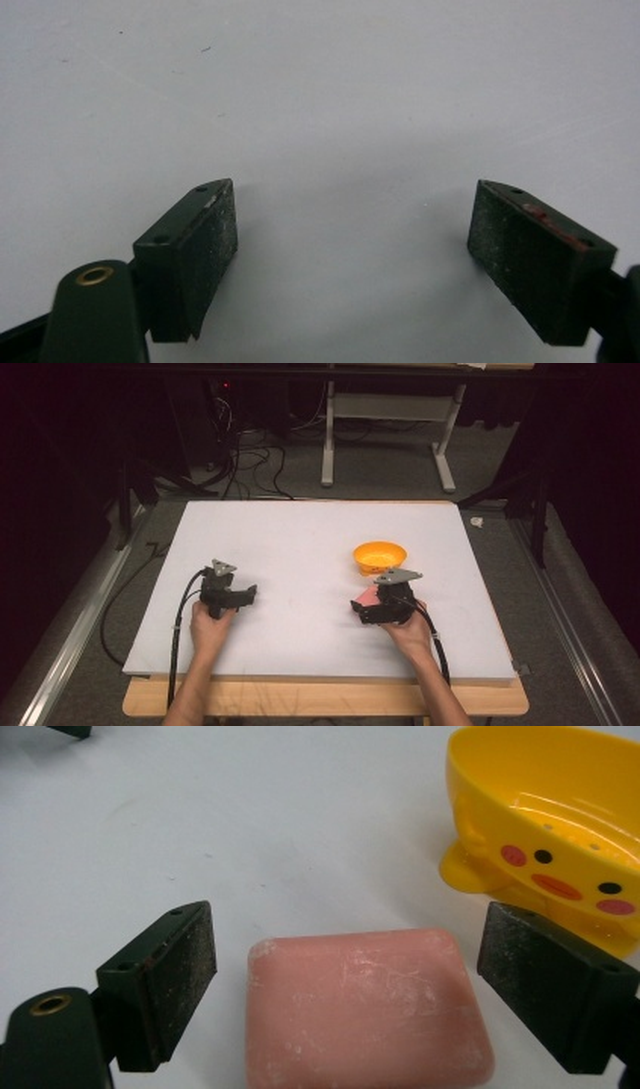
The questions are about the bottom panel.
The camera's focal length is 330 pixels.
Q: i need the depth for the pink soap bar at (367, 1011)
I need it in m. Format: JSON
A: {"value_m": 0.103}
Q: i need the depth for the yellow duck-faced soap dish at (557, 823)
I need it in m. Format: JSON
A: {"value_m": 0.151}
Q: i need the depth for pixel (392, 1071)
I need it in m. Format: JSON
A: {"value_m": 0.096}
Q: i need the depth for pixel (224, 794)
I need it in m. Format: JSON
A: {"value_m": 0.201}
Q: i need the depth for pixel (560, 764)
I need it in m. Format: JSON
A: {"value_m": 0.145}
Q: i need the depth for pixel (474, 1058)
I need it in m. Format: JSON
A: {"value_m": 0.098}
